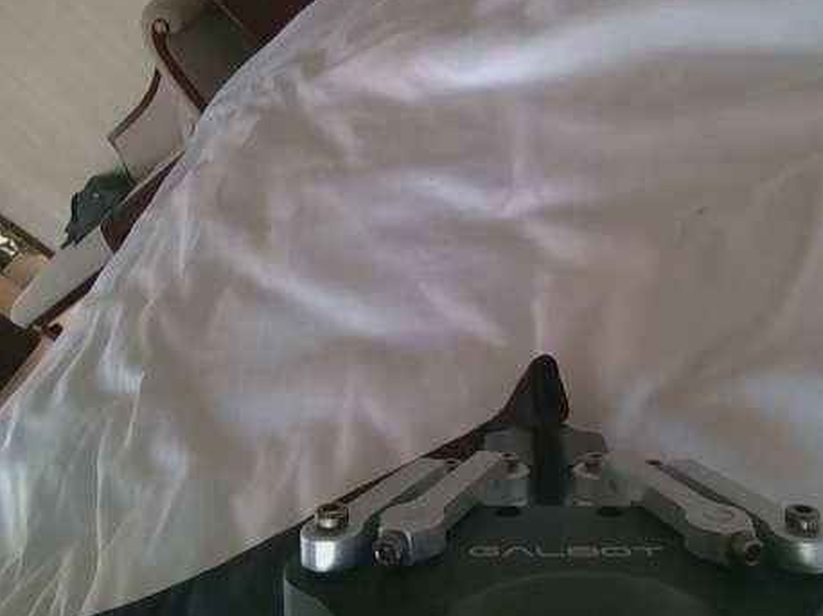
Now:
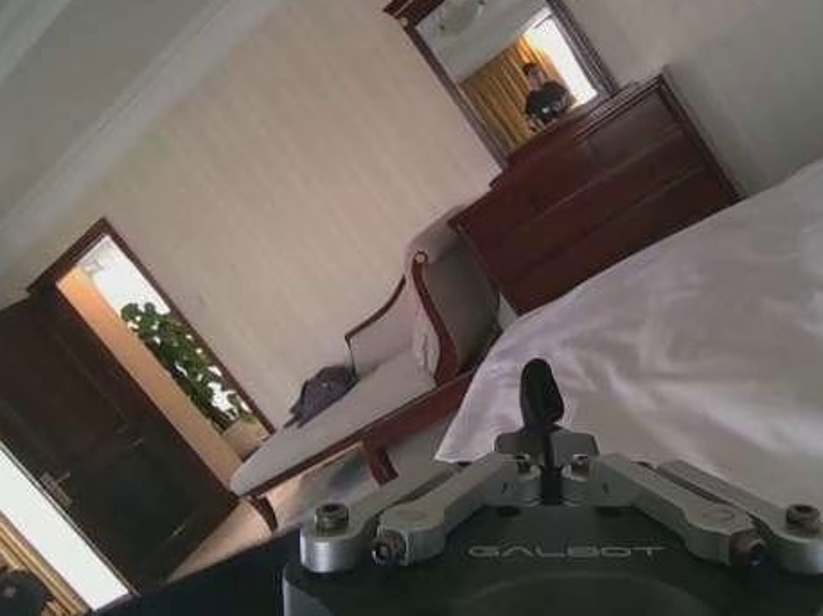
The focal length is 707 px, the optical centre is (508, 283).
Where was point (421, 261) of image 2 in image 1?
[162, 30]
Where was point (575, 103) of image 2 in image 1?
out of view
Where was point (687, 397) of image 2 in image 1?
[349, 76]
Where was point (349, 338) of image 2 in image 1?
[113, 139]
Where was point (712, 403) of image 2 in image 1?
[366, 71]
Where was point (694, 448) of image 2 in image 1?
[343, 122]
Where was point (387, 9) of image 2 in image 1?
out of view
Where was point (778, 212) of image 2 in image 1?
out of view
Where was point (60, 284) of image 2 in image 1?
out of view
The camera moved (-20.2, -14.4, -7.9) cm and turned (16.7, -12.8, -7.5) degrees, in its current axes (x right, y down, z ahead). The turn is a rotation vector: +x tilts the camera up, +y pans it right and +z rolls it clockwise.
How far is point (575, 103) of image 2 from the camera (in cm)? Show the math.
Same point in image 1: out of view, so can't triangulate
Depth ≈ 338.2 cm
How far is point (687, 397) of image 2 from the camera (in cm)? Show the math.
Same point in image 1: (349, 76)
Lens distortion: small
Without the rotation = (349, 76) rotated by (-16.7, 12.8, 7.5) degrees = (527, 282)
Disparity in x = 527 − 687 = -160 px
Pixels from centre = 527 − 508 = 19 px
Depth = (focal length × move right − pixels from centre × move ahead) / disparity = (707 × (-20.2) − 19 × (-7.9)) / (-160) = (-14281.4 − (-150.1)) / (-160) = -14131.3 / (-160) = 88.3 cm
